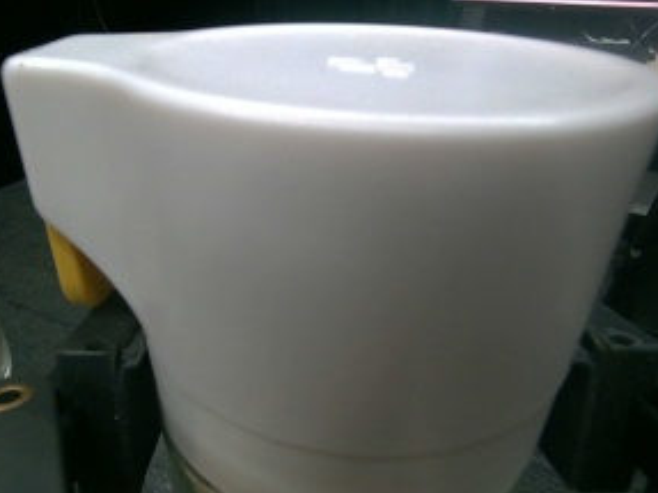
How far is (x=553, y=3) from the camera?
144.3 centimetres

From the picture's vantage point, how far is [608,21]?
1491 mm

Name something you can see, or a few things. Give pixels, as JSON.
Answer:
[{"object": "white lid", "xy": [354, 244]}]

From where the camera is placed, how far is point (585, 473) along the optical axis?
0.242 feet

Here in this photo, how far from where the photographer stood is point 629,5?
1.407 m

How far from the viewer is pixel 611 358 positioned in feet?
0.225

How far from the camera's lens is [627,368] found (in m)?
0.069

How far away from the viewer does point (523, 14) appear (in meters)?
1.618
